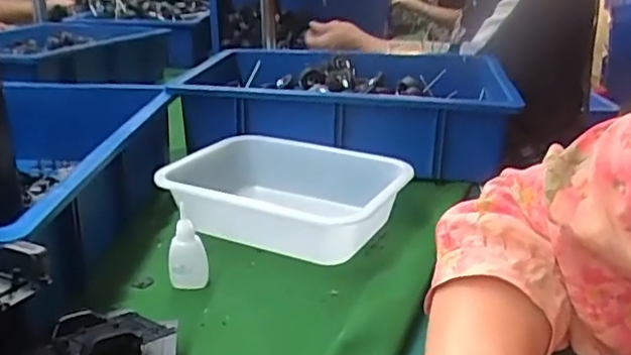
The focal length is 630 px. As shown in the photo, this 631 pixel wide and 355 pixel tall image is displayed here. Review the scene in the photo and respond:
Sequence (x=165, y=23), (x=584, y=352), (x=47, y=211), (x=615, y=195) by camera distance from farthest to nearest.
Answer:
(x=165, y=23)
(x=47, y=211)
(x=584, y=352)
(x=615, y=195)

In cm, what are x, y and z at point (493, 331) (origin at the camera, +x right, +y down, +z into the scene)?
(9.1, 7.8, 32.4)

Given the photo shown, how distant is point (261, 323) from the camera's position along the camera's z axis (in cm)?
53.9

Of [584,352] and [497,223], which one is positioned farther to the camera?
[584,352]

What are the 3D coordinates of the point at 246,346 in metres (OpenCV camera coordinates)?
(-0.055, 0.135, 0.507)

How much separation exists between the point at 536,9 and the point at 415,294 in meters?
0.639

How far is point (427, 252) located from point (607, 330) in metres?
0.255

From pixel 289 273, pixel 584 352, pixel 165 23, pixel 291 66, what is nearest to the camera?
pixel 584 352

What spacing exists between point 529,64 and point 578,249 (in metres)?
0.766

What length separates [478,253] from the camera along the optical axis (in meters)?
0.357

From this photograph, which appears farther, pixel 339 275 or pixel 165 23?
pixel 165 23

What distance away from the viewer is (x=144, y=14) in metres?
1.485

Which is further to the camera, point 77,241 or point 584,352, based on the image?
point 77,241

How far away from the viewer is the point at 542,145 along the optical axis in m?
1.197

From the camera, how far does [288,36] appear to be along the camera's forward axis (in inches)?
64.30

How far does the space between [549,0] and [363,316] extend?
701 millimetres

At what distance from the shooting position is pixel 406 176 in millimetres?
682

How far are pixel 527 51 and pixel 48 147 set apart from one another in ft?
2.550

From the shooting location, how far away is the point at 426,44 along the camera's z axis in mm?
1388

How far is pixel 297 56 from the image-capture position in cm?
102.4

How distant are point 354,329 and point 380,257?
13.5 centimetres

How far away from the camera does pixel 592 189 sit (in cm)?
34.0

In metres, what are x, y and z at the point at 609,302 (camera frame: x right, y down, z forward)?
(0.165, 0.070, 0.355)
